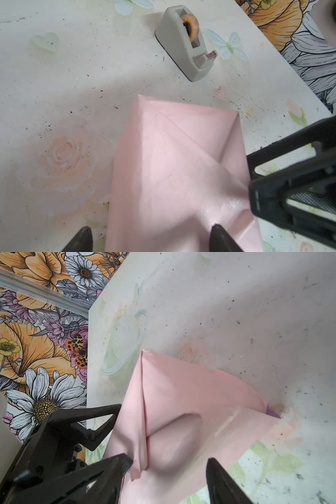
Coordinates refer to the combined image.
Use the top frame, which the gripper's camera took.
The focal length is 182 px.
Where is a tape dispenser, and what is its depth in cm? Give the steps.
Position in the image: (188, 42)
Endpoints: (164, 13), (209, 70)
Size in pixels = √((209 - 164)² + (70 - 13)²) = 73 px
Actual size ≈ 11.9 cm
Distance = focal length × actual size / size in pixels = 182 × 11.9 / 73 = 29.7 cm
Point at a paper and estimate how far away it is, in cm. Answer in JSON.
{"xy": [173, 160], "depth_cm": 10.7}
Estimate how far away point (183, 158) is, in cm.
10.9
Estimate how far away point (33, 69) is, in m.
0.24
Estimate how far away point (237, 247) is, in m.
0.08
